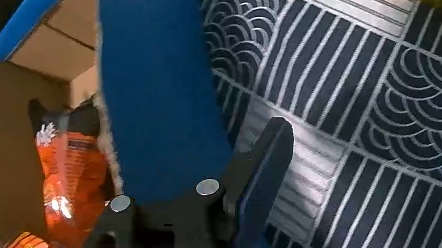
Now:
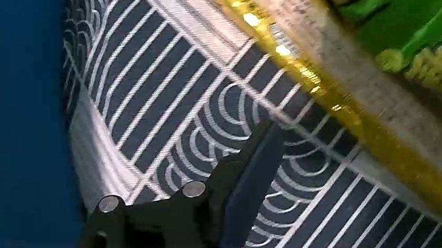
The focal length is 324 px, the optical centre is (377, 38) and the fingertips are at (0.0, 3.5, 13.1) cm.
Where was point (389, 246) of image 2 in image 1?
out of view
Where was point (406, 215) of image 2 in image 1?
out of view
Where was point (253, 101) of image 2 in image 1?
[427, 57]
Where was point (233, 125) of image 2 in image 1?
[417, 79]
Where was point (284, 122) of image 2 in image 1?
out of view
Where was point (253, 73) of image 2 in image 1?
[422, 36]
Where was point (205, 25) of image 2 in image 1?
[372, 12]
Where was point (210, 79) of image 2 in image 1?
[389, 50]
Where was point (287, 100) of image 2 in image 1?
out of view
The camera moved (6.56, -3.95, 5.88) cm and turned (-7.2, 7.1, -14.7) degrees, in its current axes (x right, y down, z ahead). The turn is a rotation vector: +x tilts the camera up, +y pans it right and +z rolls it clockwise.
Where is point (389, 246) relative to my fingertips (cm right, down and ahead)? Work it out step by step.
Match in image 1: out of view, so can't triangulate
Estimated depth ≈ 14.5 cm
Right of the camera ≈ 0.6 cm
Down from the camera ≈ 11.0 cm
From the fingertips = (right, down, depth) - fingertips = (0.6, 11.0, 14.5) - (0.0, 3.5, 13.1) = (0.6, 7.5, 1.4) cm
Between the fingers? no
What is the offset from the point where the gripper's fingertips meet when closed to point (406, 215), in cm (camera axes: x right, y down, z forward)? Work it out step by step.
Match in image 1: out of view, so can't triangulate
Estimated depth ≈ 15.1 cm
Right of the camera ≈ 1.6 cm
Down from the camera ≈ 9.2 cm
From the fingertips = (right, down, depth) - fingertips = (1.6, 9.2, 15.1) - (0.0, 3.5, 13.1) = (1.6, 5.7, 2.0) cm
Between the fingers? no
